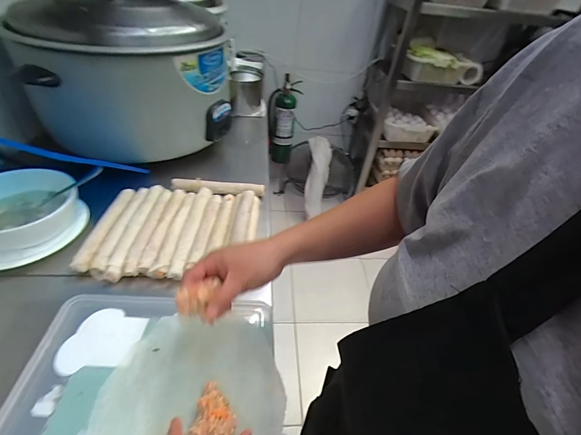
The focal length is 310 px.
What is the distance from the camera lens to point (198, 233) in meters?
0.565

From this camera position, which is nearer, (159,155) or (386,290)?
(386,290)

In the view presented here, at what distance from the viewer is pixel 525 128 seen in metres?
0.209

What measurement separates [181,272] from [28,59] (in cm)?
47.6

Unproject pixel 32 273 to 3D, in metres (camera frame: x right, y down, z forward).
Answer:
(-0.405, 0.088, 0.487)

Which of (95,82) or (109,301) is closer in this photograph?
(109,301)

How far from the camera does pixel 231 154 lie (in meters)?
0.917

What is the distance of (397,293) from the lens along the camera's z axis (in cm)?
22.5

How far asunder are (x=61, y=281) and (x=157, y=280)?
144 millimetres

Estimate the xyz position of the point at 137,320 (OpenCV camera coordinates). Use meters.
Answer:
(-0.218, 0.147, 0.443)

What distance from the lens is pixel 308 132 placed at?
1916 mm

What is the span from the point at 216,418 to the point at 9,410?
23.4 centimetres

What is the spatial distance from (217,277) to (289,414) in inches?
38.14

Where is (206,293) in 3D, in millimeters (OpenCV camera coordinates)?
(-98, 89, 363)

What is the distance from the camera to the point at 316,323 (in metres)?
1.425

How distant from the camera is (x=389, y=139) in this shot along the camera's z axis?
1.728 metres

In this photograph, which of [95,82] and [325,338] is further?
[325,338]

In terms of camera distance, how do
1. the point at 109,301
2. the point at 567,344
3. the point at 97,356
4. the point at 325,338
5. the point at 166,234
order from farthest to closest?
the point at 325,338 > the point at 166,234 > the point at 109,301 > the point at 97,356 > the point at 567,344

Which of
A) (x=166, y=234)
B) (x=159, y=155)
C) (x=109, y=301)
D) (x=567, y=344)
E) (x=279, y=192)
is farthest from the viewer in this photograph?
(x=279, y=192)

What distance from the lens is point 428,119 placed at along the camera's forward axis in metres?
1.847

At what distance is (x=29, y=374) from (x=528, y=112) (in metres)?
0.569

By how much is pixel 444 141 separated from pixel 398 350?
0.202 meters

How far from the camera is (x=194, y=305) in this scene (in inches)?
13.87
